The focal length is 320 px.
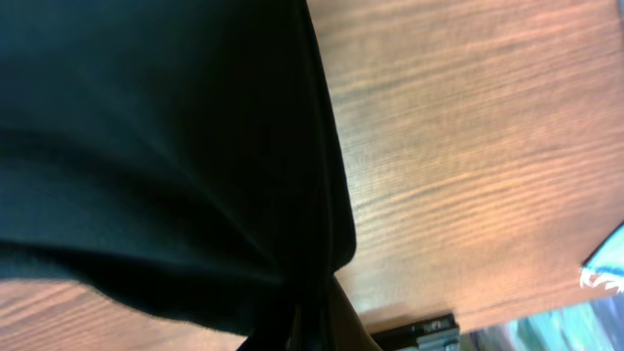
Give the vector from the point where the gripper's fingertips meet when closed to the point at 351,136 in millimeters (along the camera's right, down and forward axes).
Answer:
(30, -61, 125)

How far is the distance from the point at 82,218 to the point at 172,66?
12.6 cm

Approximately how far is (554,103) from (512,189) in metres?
0.076

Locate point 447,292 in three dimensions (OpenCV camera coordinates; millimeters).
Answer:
(149, 127, 339)

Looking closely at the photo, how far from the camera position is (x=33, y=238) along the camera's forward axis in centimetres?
22.0

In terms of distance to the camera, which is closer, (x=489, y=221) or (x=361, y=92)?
(x=361, y=92)

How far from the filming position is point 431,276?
1.049ft

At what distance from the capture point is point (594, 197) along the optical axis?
0.282m

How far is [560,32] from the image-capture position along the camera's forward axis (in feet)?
0.638

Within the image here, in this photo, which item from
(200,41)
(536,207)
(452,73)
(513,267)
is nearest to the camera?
(200,41)

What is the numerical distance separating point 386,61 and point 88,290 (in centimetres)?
30.7

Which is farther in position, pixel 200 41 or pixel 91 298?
pixel 91 298

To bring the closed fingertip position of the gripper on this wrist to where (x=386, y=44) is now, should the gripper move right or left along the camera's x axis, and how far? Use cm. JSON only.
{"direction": "right", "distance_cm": 4.6}

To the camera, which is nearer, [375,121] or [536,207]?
[375,121]

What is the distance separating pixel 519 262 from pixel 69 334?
1.508ft

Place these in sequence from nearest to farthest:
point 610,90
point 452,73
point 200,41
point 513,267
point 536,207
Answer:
point 200,41
point 452,73
point 610,90
point 536,207
point 513,267

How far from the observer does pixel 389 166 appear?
0.237 m

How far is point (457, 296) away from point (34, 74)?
0.409m

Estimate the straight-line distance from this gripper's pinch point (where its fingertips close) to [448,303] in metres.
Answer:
0.321

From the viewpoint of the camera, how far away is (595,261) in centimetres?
33.7

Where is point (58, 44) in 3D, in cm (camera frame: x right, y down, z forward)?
(-13.3, -6.9, 16.7)

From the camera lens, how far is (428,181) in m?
0.250

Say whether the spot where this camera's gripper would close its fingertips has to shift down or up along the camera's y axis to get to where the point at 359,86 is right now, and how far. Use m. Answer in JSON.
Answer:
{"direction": "up", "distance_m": 0.090}

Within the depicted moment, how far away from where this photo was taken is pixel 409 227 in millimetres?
277

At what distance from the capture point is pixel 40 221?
0.214 metres

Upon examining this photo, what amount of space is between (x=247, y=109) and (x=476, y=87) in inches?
5.94

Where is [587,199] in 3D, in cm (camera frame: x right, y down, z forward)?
(25.1, 2.3, 28.2)
